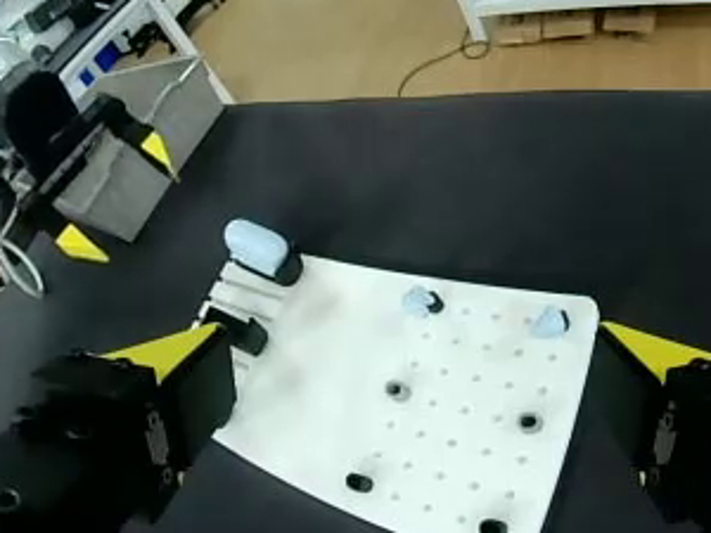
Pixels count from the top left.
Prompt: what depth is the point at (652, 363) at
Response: ~7.7 cm.

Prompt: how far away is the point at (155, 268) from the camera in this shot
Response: ~49.5 cm.

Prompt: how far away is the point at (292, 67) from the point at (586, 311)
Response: ~224.2 cm.

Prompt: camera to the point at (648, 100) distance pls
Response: ~31.2 cm.

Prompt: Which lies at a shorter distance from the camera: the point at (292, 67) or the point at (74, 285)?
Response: The point at (74, 285).

